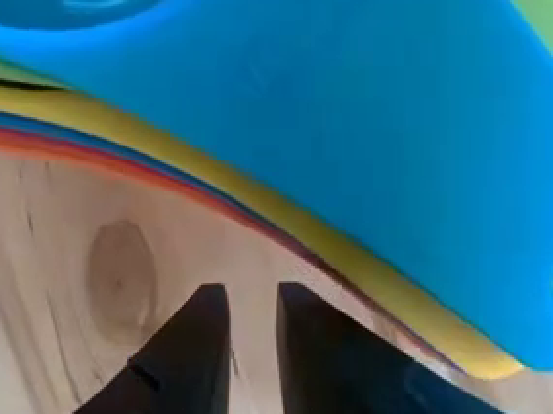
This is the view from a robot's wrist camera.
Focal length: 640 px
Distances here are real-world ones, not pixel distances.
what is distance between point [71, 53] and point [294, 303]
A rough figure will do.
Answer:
48 millimetres
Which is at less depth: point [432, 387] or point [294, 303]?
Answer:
Point [432, 387]
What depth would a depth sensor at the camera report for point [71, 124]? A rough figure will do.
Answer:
79 millimetres
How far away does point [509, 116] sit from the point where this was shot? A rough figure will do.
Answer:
84 millimetres
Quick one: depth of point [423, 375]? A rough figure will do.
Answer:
74 millimetres
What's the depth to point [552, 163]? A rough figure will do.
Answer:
87 millimetres
